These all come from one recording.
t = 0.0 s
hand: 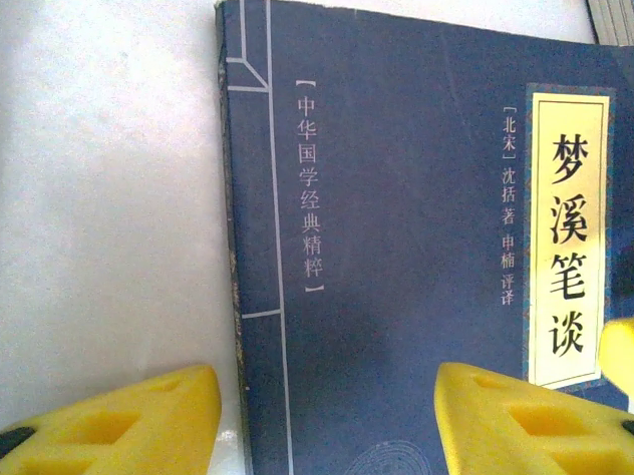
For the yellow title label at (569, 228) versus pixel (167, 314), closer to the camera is pixel (167, 314).
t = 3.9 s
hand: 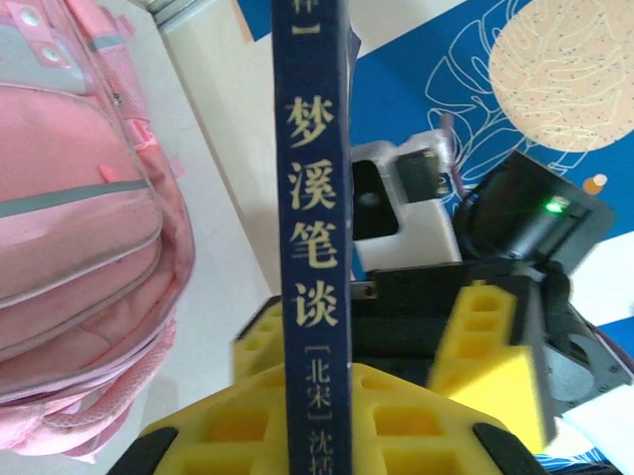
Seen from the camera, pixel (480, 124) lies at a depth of 60.5 cm.
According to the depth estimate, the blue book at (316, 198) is 5.0 cm from the camera.
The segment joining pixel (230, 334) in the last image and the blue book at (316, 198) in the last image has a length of 50.0 cm.
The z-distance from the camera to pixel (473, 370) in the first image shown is 8.4 cm.
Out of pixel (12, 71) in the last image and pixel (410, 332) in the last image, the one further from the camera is pixel (12, 71) in the last image.
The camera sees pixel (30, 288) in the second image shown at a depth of 22.9 cm.
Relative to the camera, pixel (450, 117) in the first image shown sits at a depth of 10.0 cm.
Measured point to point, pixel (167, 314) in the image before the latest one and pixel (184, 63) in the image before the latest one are 5.5 cm apart.
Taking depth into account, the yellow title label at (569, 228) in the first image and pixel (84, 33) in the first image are 13.5 cm apart.
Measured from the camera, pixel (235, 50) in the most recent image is 68.7 cm away.
